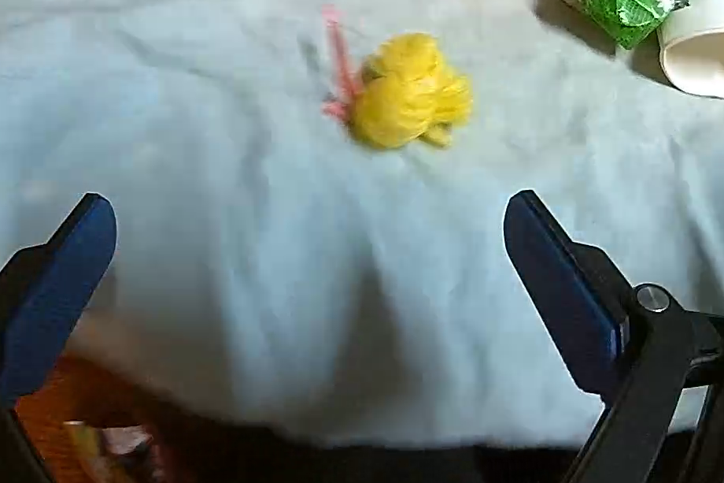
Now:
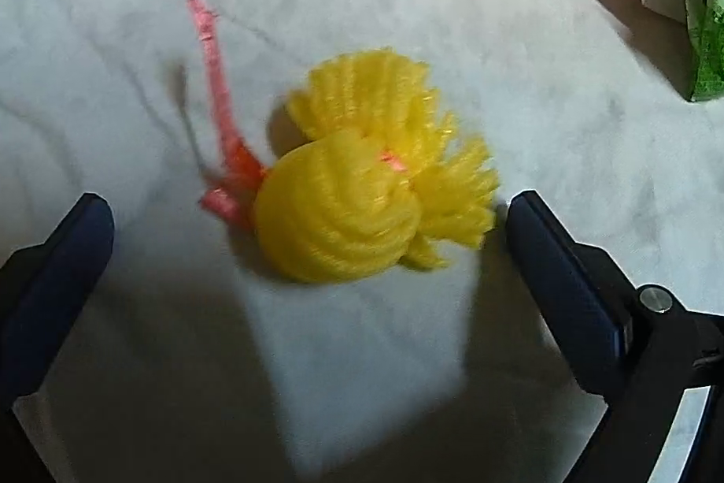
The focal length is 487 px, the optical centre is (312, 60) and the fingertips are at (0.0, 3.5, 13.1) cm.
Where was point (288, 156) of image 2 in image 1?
[370, 85]
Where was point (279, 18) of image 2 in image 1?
[361, 19]
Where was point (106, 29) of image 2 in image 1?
[258, 26]
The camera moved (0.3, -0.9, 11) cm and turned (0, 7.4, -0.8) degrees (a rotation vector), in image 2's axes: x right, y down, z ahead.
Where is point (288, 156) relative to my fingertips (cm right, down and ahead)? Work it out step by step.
Match in image 1: (370, 85)
Lens distortion: small
With the camera's turn undone = (370, 85) rotated by (0, -7.4, 0.8) degrees = (306, 85)
Disparity in y = 85 - 156 = -71 px
Pixels from centre = 85 - 60 = 25 px
Depth = (focal length * move down - pixels from centre * move ahead) / disparity = (487 * (-0.9) - 25 * 11) / (-71) = (-438.3 - 275) / (-71) = -713.3 / (-71) = 10.0 cm
Right of the camera = (x - centre x) * depth / focal length = (288 - 312) * 10.0 / 487 = -0.5 cm
Down from the camera = (y - centre y) * depth / focal length = (156 - 60) * 10.0 / 487 = 2.0 cm
Offset = (right, down, depth) - fingertips = (-0.5, 2.0, 10.0) - (0.0, 3.5, 13.1) = (-0.5, -1.5, -3.1) cm
Is that point where the fingertips would close? no
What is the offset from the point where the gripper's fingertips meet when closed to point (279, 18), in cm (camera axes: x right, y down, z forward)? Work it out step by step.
Match in image 1: (361, 19)
Lens distortion: small
With the camera's turn undone = (361, 19) rotated by (0, -7.4, 0.8) degrees = (299, 19)
Disparity in x = 299 - 279 = 20 px
Pixels from centre = 299 - 312 = -13 px
Depth = (focal length * move right - pixels from centre * move ahead) / disparity = (487 * 0.3 - (-13) * 11) / 20 = (146.1 - (-143)) / 20 = 289.1 / 20 = 14.5 cm
Right of the camera = (x - centre x) * depth / focal length = (279 - 312) * 14.5 / 487 = -1.0 cm
Down from the camera = (y - centre y) * depth / focal length = (18 - 60) * 14.5 / 487 = -1.3 cm
Offset = (right, down, depth) - fingertips = (-1.0, -1.3, 14.5) - (0.0, 3.5, 13.1) = (-1.0, -4.8, 1.4) cm
Is that point where the fingertips would close? no
